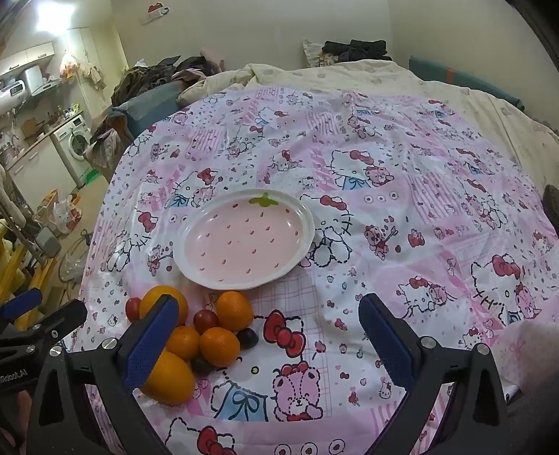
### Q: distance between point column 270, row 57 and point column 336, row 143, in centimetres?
About 127.0 cm.

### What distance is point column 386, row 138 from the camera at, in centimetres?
About 45.7 cm.

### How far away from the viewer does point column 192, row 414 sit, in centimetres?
About 14.8 cm.

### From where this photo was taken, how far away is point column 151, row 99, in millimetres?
About 544 mm.

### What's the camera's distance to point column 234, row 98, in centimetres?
About 71.4 cm.

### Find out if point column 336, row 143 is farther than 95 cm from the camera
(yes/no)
No.

